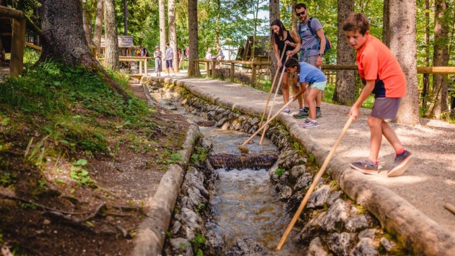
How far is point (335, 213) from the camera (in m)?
3.459
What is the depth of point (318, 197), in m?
4.031
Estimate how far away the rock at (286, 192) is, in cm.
481.2
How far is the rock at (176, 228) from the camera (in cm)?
330.1
